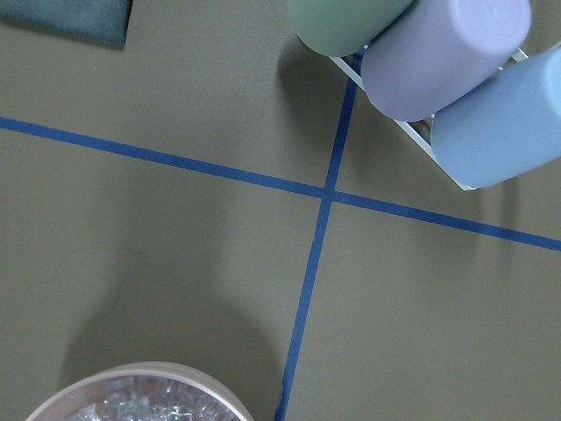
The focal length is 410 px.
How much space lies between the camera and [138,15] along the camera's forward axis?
0.377 m

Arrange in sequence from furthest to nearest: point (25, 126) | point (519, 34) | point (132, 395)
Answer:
point (25, 126), point (132, 395), point (519, 34)

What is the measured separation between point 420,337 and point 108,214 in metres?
0.315

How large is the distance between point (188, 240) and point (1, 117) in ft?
0.674

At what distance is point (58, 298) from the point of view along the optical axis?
37.2 cm

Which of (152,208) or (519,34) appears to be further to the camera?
(152,208)

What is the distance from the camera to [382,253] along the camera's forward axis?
1.263ft

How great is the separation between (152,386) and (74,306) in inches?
4.20

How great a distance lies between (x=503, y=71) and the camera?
26.5 centimetres

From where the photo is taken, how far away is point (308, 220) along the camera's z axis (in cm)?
38.2

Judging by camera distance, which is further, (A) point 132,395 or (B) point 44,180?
(B) point 44,180

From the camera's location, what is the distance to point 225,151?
379 millimetres

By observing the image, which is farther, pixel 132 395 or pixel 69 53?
pixel 69 53

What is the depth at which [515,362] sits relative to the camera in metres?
0.390

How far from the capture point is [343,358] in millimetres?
383

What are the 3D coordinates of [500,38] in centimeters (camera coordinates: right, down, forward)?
(12.7, -9.9, 23.5)

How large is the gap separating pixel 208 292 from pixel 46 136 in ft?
0.680

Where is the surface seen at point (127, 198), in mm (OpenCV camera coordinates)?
(-142, -10, 375)

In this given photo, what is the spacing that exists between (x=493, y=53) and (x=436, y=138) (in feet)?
0.293

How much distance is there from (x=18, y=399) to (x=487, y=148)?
44.9 centimetres

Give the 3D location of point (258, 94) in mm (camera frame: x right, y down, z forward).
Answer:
(-22, -108, 381)

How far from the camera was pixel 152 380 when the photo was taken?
13.33 inches

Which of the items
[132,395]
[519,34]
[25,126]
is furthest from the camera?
[25,126]
